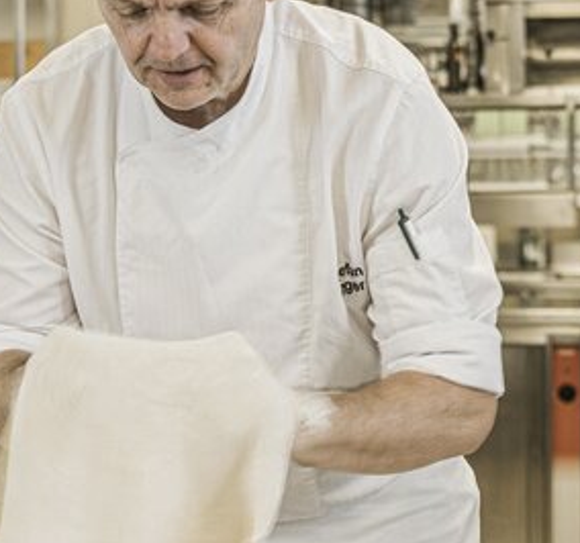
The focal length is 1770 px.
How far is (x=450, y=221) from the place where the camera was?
6.27 feet

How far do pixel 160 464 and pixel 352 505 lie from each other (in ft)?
1.52

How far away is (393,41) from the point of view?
2.01 meters

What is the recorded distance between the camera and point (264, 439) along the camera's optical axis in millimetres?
1613

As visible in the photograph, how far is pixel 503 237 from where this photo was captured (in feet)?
23.0

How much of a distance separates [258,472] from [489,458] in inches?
174

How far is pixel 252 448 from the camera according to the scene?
1.62 metres

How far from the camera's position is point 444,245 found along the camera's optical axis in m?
1.89

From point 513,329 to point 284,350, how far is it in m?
4.04

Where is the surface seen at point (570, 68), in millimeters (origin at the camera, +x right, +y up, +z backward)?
(1017, 737, -6468)

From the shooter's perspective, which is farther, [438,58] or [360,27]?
[438,58]

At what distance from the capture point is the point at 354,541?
2019 mm

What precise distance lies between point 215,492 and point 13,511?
185 mm

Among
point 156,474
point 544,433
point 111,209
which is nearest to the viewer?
point 156,474

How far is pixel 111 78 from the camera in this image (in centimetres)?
200

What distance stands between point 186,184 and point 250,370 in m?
0.37

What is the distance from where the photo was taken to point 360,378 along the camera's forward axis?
200cm

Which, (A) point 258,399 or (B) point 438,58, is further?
(B) point 438,58

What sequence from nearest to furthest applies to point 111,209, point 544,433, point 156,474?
point 156,474 → point 111,209 → point 544,433

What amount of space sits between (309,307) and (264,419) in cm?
35

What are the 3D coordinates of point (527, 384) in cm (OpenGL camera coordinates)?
(79, -38, -593)

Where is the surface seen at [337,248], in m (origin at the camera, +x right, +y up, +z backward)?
(0.05, 0.03, -1.95)

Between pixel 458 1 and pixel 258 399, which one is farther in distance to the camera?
pixel 458 1
